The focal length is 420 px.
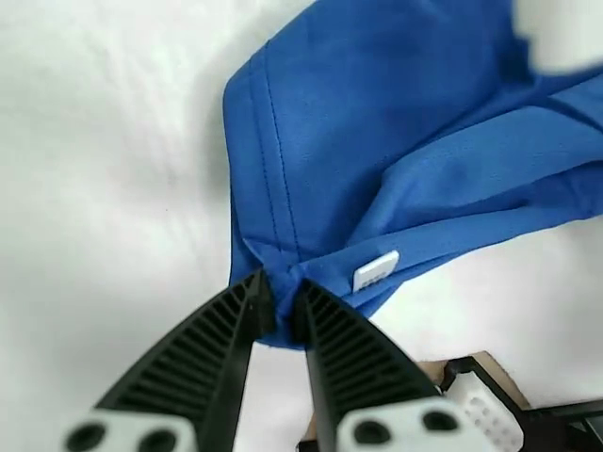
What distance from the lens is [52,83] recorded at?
0.178 meters

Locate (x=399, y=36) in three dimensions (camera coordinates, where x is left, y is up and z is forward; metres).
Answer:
(-0.038, 0.073, 0.165)

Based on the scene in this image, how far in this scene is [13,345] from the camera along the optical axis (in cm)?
23.4

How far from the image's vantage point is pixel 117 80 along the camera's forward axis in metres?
0.177

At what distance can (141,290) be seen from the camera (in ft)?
0.721

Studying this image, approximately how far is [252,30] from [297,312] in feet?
0.372

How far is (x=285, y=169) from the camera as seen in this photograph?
17.0 centimetres

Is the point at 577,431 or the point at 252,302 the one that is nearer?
the point at 252,302

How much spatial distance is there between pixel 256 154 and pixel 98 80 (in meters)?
0.074

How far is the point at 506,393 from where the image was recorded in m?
0.253

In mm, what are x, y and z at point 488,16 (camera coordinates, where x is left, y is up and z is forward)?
(-71, 80, 163)

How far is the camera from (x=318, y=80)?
16.9 centimetres

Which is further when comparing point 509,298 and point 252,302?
point 509,298

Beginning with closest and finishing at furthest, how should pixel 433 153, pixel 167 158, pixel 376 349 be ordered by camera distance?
pixel 376 349 < pixel 433 153 < pixel 167 158

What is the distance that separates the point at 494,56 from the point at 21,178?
8.25 inches

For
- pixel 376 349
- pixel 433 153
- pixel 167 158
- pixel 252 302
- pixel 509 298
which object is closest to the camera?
pixel 376 349

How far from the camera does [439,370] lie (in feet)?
0.801

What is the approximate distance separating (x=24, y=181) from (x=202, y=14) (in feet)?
0.364

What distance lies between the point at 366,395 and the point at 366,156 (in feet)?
0.362

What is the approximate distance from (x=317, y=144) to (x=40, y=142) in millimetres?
122

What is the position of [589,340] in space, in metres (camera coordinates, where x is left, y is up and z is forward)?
(-0.159, -0.063, 0.235)

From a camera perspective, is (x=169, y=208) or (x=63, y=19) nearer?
(x=63, y=19)

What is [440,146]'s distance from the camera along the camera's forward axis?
16.3 centimetres
